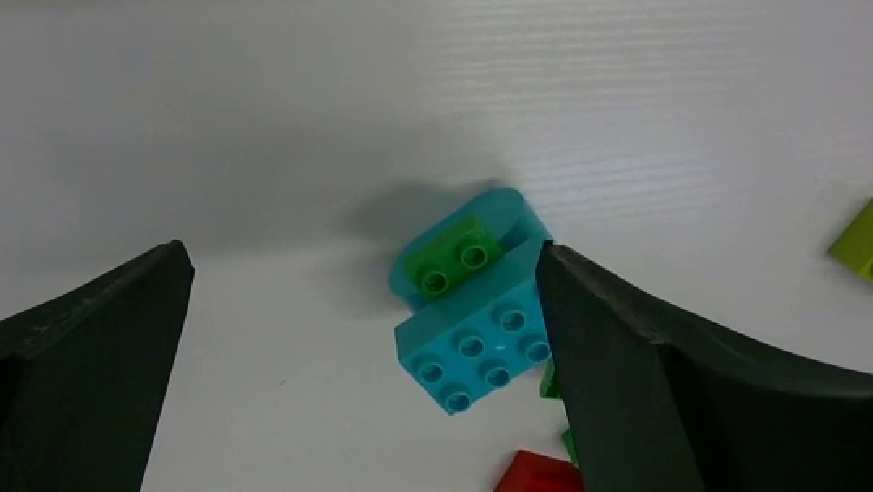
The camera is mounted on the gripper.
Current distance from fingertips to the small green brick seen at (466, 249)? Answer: 0.071 m
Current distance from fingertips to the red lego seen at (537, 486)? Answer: 0.218 m
